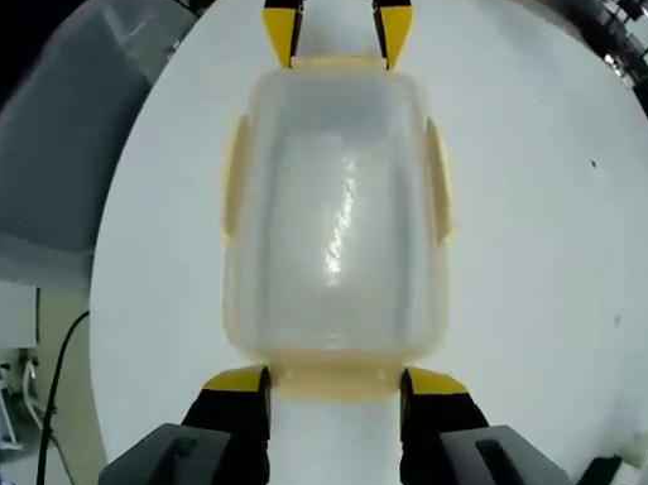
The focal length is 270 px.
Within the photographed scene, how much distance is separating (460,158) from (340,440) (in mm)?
254

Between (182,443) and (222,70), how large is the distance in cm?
32.1

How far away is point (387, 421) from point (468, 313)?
103mm

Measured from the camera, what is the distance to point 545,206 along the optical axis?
0.198 m

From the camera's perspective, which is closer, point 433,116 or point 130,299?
point 130,299

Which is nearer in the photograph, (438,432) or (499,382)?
(438,432)

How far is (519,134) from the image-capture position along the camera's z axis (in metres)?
0.215

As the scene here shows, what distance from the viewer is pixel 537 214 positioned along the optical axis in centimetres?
19.6

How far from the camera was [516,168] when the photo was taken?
0.206 meters

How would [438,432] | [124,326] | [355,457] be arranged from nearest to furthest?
[438,432] < [355,457] < [124,326]

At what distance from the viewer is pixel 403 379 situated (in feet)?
0.323

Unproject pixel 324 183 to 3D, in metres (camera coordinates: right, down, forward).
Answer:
(0.000, -0.043, 0.191)

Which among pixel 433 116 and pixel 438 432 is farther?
pixel 433 116

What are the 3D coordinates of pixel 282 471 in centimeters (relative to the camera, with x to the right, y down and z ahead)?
(-3.6, 18.5, 15.6)

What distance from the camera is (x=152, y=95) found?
0.787 ft

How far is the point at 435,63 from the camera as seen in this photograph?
0.236 metres

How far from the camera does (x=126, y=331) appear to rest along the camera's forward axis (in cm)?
18.3

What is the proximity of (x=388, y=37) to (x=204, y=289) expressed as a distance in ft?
0.728

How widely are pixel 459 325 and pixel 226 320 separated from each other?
0.576 ft

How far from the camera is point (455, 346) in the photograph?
0.575ft

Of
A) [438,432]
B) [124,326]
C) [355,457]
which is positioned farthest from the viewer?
[124,326]

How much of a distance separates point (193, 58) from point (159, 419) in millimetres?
398

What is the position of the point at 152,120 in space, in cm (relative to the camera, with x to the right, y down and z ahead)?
(-19.0, -13.6, 23.0)
